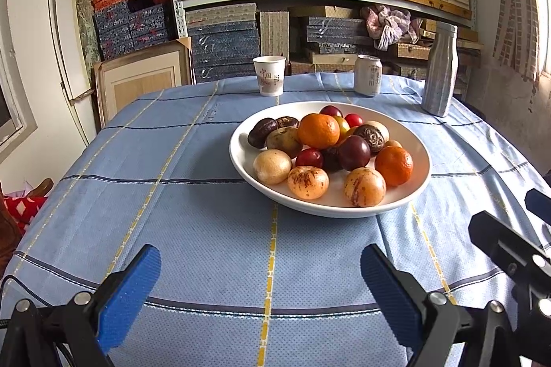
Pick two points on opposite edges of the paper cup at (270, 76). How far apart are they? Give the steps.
Real span ≈ 5.8 cm
Edges: (256, 76), (283, 76)
Span in pixels = 283 - 256 = 27 px
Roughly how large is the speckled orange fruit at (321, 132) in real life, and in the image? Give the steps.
Real span ≈ 4.6 cm
Edges: (298, 128), (339, 135)
Span in pixels = √((339 - 298)² + (135 - 128)²) = 42 px
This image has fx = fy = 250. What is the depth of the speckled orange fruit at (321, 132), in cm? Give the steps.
Distance from the camera = focal length × real span / span in pixels = 250 × 4.6 / 42 = 27.4 cm
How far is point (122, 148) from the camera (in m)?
0.39
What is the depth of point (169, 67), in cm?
118.5
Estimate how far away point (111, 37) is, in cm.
116.9
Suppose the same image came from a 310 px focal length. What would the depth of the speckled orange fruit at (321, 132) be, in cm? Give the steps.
Distance from the camera = focal length × real span / span in pixels = 310 × 4.6 / 42 = 34.0 cm
